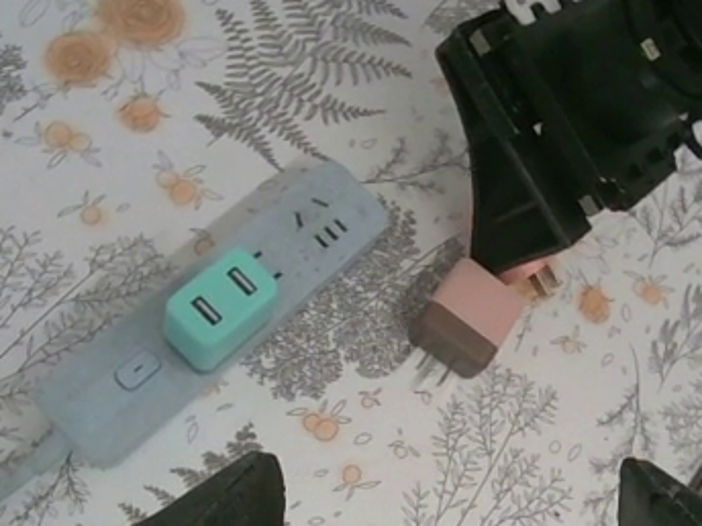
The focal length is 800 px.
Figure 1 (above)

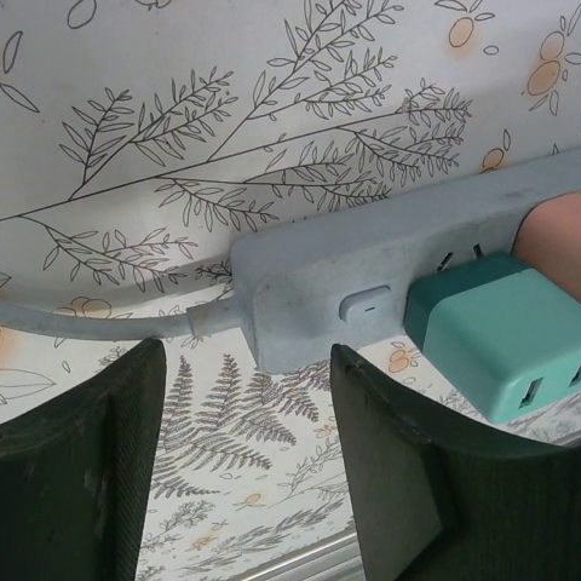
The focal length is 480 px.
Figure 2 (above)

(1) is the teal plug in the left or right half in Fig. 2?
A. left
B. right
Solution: B
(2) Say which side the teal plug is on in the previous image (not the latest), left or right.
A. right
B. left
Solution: B
